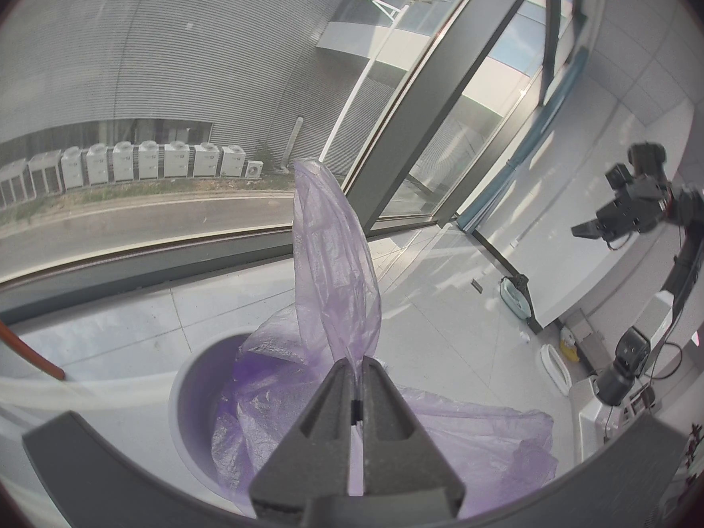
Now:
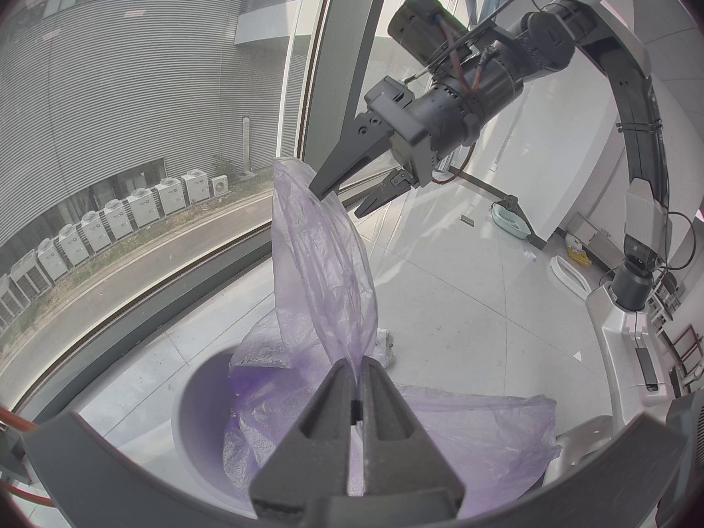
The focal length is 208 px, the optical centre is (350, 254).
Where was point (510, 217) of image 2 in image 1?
[517, 295]
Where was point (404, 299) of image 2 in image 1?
[403, 340]
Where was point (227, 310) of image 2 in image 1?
[239, 291]
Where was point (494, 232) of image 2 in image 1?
[498, 305]
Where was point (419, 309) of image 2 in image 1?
[414, 354]
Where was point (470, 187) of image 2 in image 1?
[487, 255]
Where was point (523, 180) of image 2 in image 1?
[538, 263]
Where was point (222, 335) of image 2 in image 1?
[226, 313]
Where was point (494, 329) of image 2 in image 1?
[475, 394]
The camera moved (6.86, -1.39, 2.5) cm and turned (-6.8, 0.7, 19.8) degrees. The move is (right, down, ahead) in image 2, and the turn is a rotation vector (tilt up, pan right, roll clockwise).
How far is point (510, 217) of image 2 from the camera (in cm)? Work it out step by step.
Match in image 1: (517, 295)
Lens distortion: too large to triangulate
Estimated depth ≈ 171.8 cm
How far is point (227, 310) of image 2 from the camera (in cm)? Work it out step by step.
Match in image 1: (239, 291)
Lens distortion: too large to triangulate
Estimated depth ≈ 51.9 cm
